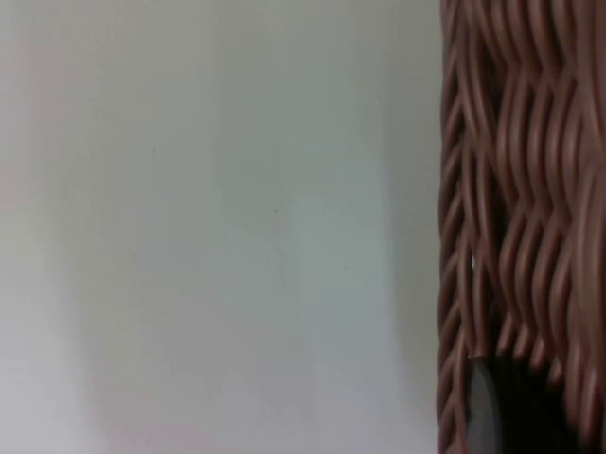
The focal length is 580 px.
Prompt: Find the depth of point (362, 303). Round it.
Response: about 28 centimeters

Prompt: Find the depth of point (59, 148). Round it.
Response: about 22 centimeters

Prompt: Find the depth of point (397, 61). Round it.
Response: about 27 centimeters

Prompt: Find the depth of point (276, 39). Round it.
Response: about 25 centimeters

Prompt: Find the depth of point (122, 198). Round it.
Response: about 23 centimeters

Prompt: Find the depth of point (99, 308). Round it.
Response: about 23 centimeters

